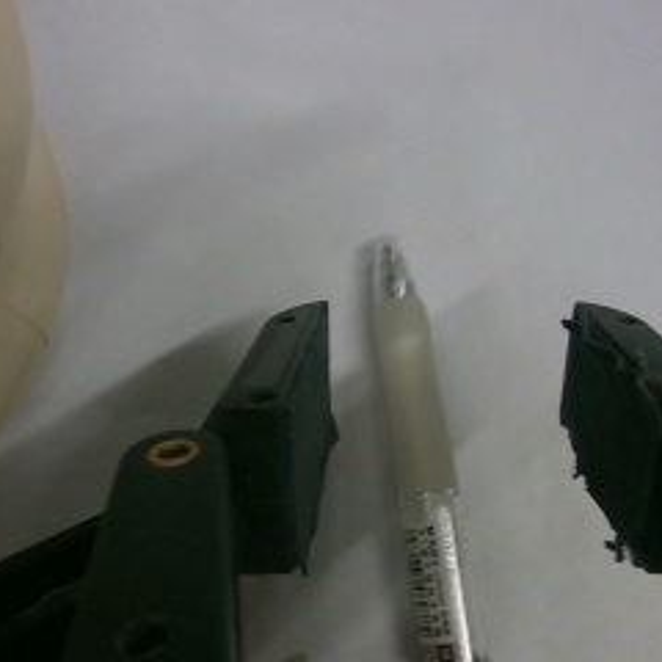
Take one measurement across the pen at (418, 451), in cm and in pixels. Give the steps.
Physical size ≈ 1.2 cm
Edge pixels: (391, 456), (451, 447)
Size in the image = √((451 − 391)² + (456 − 447)²) = 61 px
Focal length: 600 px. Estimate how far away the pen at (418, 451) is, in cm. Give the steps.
Depth = focal length × physical size ÷ size in the image = 600 × 1.2 ÷ 61 = 11.8 cm
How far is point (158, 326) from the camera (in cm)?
11.2
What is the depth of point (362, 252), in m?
0.133
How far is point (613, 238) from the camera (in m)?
0.162
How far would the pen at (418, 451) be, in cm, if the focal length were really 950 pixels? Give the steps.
Depth = focal length × physical size ÷ size in the image = 950 × 1.2 ÷ 61 = 18.7 cm
